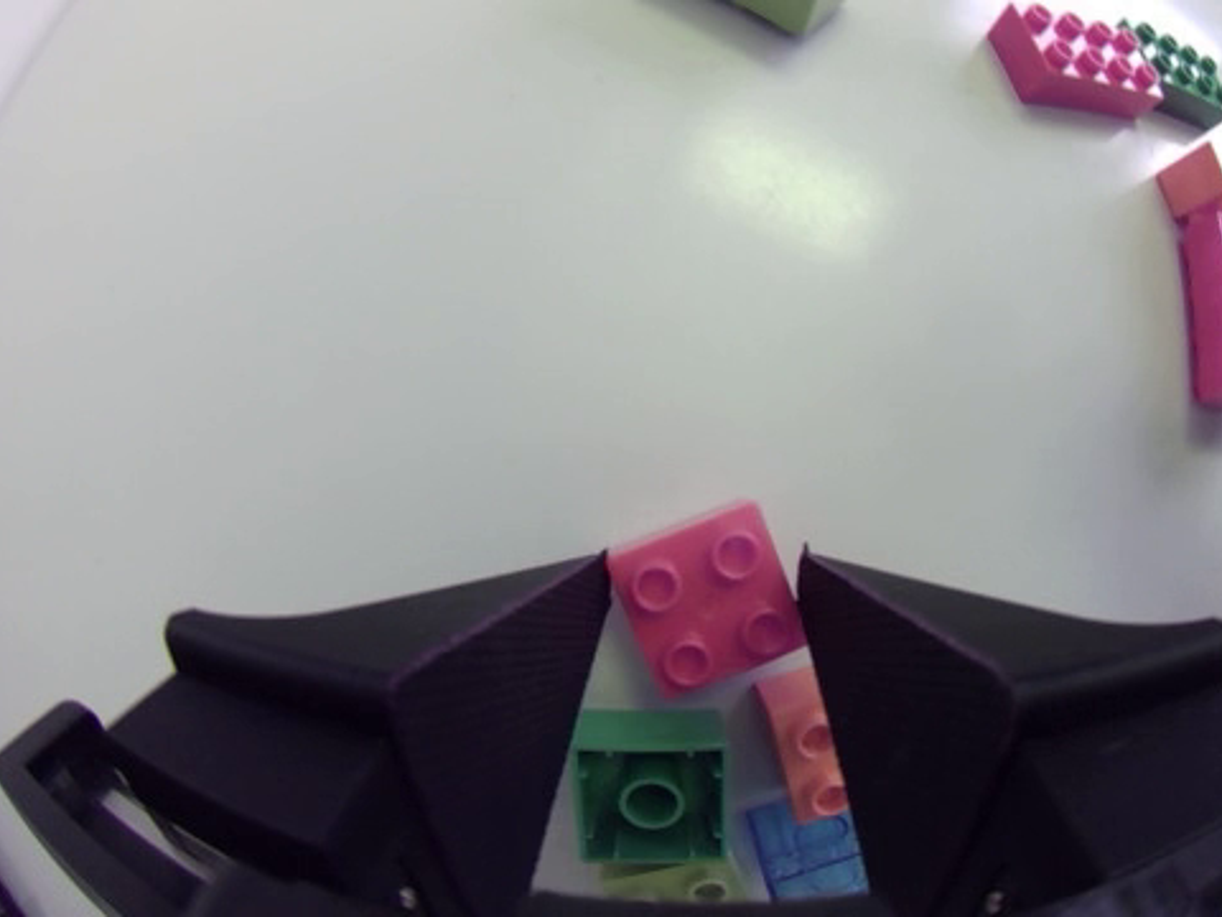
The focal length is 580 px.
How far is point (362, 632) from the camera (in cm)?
5.2
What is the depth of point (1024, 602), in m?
0.13
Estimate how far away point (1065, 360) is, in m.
0.14
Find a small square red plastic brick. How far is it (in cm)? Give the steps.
Pixel: (701, 582)
Edge pixels: (632, 627), (780, 571)
Size in pixels = √((780 - 632)² + (627 - 571)²) = 158 px
True size ≈ 3.0 cm
Distance from the camera = focal length × true size / size in pixels = 580 × 3.0 / 158 = 11.0 cm
